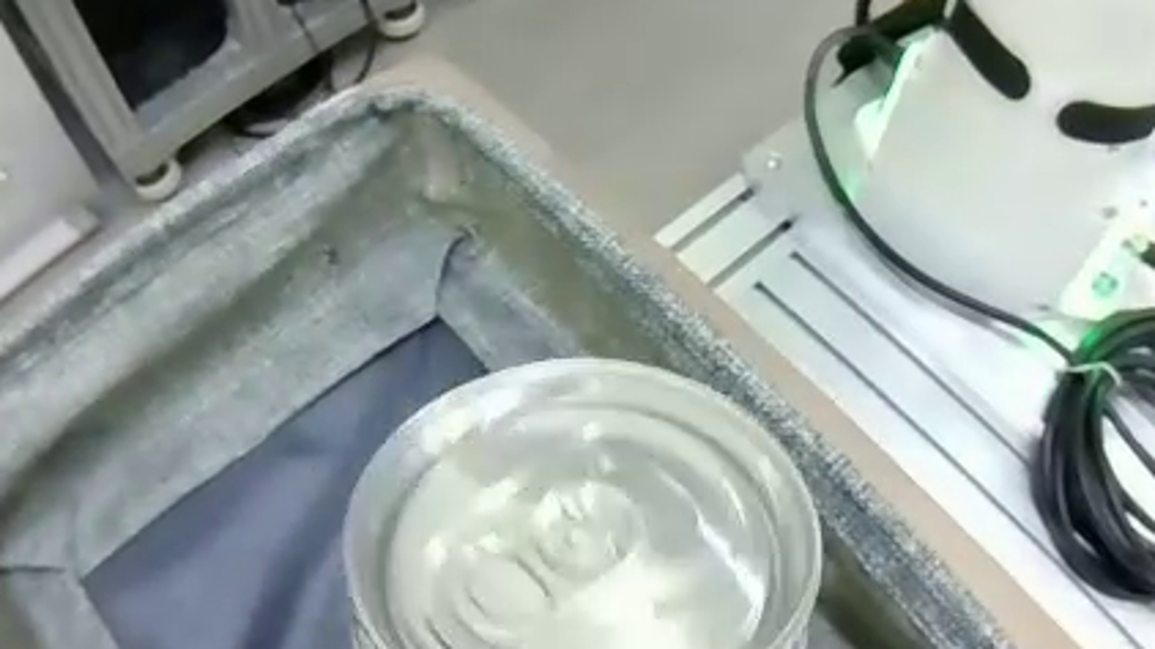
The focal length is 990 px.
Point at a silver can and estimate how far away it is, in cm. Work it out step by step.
Pixel: (587, 543)
Endpoints: (348, 577), (819, 577)
Size in the image = 819 - 348 = 471 px
Physical size ~ 5.4 cm
Distance = focal length * physical size / size in the image = 990 * 5.4 / 471 = 11.4 cm
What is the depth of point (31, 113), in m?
1.35
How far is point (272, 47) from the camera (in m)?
1.48
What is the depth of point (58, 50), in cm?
127.7
